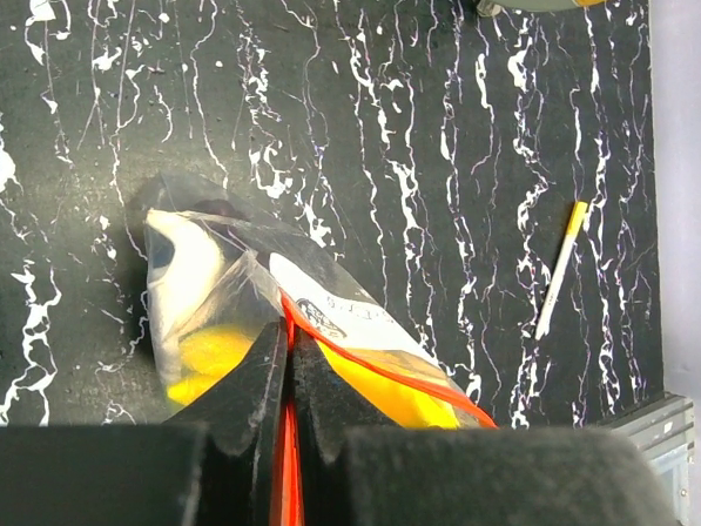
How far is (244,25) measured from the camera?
0.385 metres

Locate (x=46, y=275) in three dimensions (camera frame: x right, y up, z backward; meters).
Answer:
(-0.202, -0.008, -0.316)

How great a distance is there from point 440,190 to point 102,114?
30.4 centimetres

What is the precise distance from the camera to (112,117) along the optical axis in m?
0.336

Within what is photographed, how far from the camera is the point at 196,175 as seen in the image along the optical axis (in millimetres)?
369

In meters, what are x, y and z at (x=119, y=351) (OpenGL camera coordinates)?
(-0.164, -0.063, -0.343)

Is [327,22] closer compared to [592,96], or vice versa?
[327,22]

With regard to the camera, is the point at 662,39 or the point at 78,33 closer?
the point at 78,33

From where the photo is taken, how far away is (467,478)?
3.3cm

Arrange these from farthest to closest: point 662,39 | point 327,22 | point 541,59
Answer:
point 662,39 > point 541,59 > point 327,22

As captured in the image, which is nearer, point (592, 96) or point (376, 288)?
point (376, 288)

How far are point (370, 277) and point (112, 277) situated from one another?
21.7 cm

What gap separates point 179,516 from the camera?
0.110ft

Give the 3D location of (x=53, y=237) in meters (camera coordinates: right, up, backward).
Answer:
(-0.197, 0.017, -0.318)

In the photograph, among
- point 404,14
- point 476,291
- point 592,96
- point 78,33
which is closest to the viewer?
point 78,33

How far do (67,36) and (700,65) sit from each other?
0.707m

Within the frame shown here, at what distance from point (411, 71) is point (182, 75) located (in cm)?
21.2

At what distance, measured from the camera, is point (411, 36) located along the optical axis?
471mm

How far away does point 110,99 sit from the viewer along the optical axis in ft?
1.099

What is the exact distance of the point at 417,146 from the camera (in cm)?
47.9

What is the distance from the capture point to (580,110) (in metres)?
0.600

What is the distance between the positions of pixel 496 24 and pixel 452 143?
0.136 metres

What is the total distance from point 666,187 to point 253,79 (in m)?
0.570
